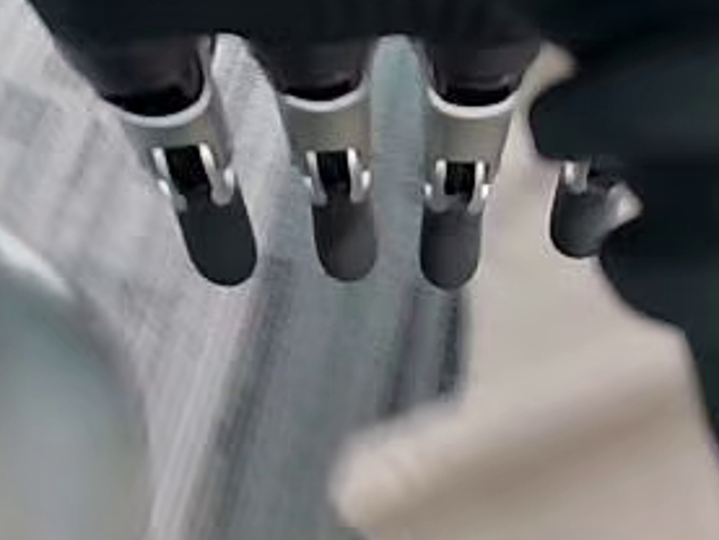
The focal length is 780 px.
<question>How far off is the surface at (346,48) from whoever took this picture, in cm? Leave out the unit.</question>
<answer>13.3</answer>
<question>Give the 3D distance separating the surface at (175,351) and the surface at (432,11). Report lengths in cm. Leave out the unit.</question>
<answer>55.9</answer>
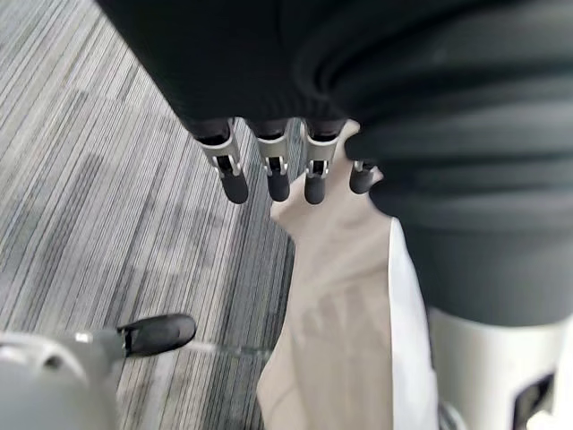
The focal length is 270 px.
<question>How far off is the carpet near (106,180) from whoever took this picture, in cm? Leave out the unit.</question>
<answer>58.0</answer>
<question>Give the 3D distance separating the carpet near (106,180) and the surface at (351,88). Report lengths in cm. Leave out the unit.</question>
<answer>66.9</answer>
